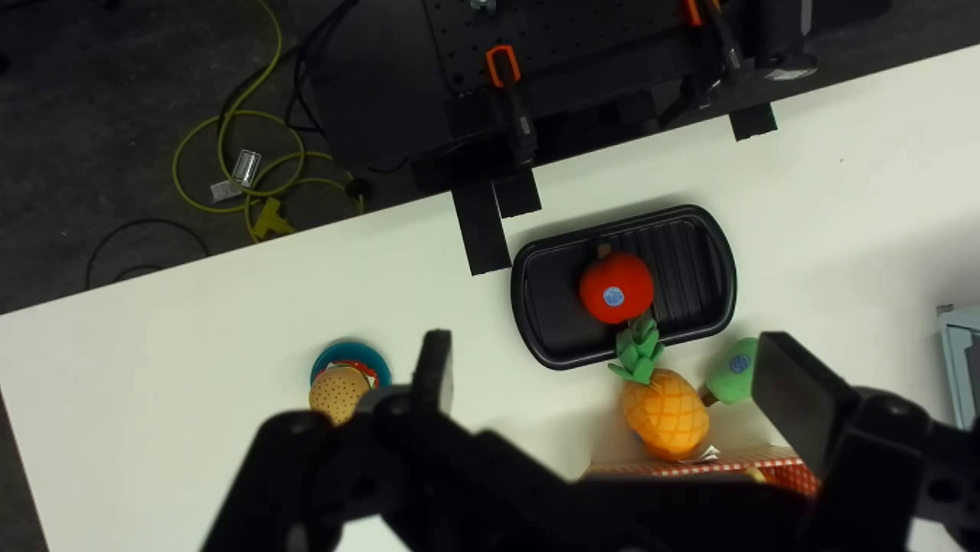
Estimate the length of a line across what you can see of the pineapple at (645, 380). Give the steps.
Real size ≈ 14.7 cm
Edge pixels: (618, 335), (690, 455)
Apparent size = √((690 − 618)² + (455 − 335)²) = 140 px
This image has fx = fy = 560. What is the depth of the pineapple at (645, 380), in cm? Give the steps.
Depth = focal length × real size ÷ apparent size = 560 × 14.7 ÷ 140 = 58.8 cm
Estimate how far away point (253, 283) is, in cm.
68.0
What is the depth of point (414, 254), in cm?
67.1
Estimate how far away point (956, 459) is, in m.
0.110
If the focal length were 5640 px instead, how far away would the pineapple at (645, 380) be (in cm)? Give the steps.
Depth = focal length × real size ÷ apparent size = 5640 × 14.7 ÷ 140 = 592.2 cm
